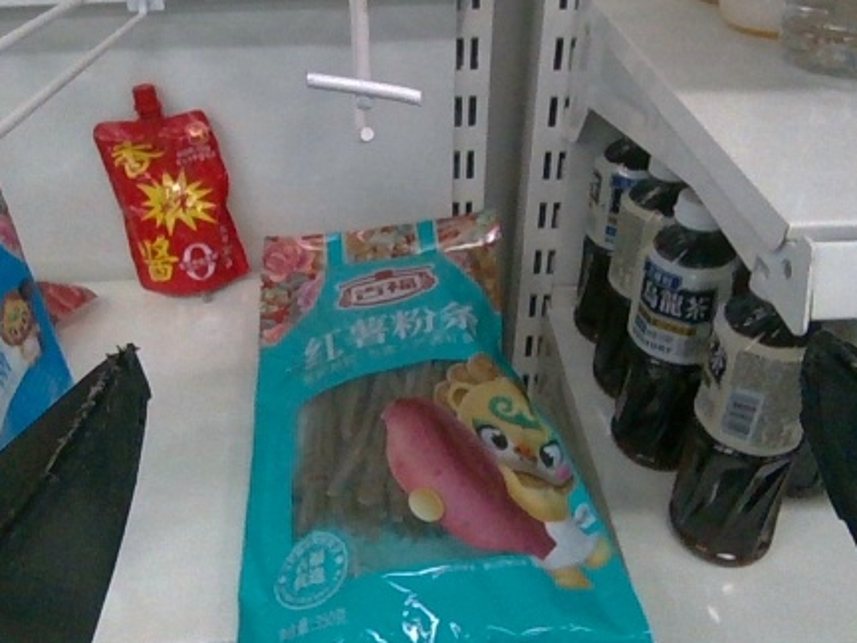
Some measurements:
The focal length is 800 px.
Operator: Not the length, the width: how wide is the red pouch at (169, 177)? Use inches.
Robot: Something like 3.5 in.
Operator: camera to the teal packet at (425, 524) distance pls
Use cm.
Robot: I'd say 41.4 cm.
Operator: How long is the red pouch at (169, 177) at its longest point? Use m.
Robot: Around 0.177 m long.
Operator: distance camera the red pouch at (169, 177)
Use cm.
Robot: Approximately 63.2 cm.
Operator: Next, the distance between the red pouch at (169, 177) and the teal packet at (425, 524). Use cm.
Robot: Approximately 34.7 cm.
